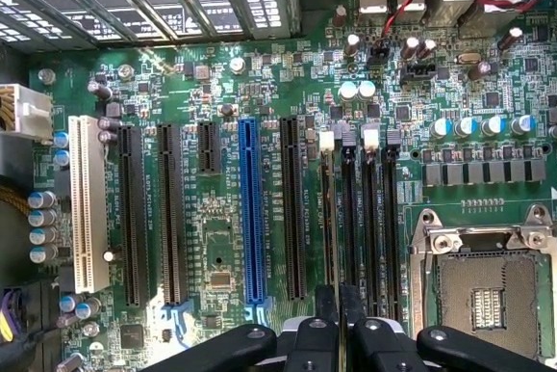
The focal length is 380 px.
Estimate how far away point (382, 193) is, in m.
0.19
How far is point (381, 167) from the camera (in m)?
0.19
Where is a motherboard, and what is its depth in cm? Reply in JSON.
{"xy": [222, 102], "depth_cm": 19.6}
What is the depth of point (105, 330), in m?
0.20
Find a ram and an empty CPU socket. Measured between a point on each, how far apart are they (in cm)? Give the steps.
Ram: pixel (327, 237), depth: about 19.2 cm
Empty CPU socket: pixel (486, 290), depth: about 19.0 cm
Difference across the image: about 8.4 cm
Depth difference = 19.2 - 19.0 = 0.2 cm
Total distance = sqrt(difference across the image^2 + depth difference^2) = sqrt(8.4^2 + 0.2^2) = 8.4 cm
